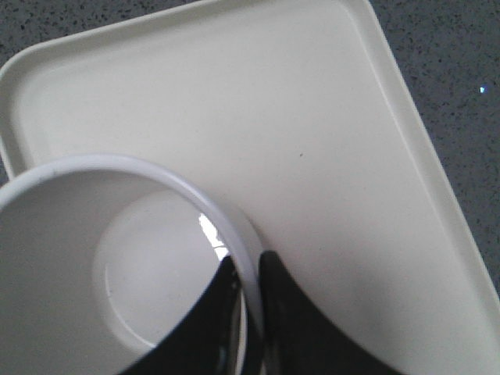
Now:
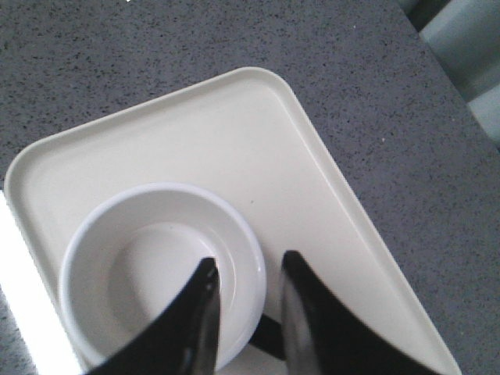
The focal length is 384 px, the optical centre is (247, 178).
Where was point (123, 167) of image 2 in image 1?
[142, 92]
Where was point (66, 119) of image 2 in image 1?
[74, 22]
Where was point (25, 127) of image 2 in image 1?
[23, 28]
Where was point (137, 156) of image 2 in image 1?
[160, 80]
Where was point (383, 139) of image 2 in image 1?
[481, 89]
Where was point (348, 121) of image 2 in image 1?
[439, 60]
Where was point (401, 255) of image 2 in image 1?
[484, 243]
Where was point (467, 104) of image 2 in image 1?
out of view
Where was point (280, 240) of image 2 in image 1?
[331, 206]
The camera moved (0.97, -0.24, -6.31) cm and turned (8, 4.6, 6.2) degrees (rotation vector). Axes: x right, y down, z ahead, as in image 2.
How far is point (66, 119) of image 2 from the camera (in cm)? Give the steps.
Match in image 1: (74, 22)
Lens distortion: small
Without the rotation = (74, 22) rotated by (-8, -4.6, -6.2) degrees = (31, 97)
Parallax in x = 31 - 66 = -35 px
Pixels from centre = 31 - 247 = -216 px
Depth = (focal length × move right - pixels from centre × move ahead) / parallax = (384 × 0.97 - (-216) × (-6.31)) / (-35) = (372.48 - 1362.96) / (-35) = -990.48 / (-35) = 28.3 cm
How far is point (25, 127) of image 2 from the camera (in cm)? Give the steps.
Match in image 1: (23, 28)
Lens distortion: small
Without the rotation = (23, 28) rotated by (-8, -4.6, -6.2) degrees = (-23, 107)
Parallax in x = -23 - 25 = -48 px
Pixels from centre = -23 - 247 = -270 px
Depth = (focal length × move right - pixels from centre × move ahead) / parallax = (384 × 0.97 - (-270) × (-6.31)) / (-48) = (372.48 - 1703.7) / (-48) = -1331.22 / (-48) = 27.7 cm
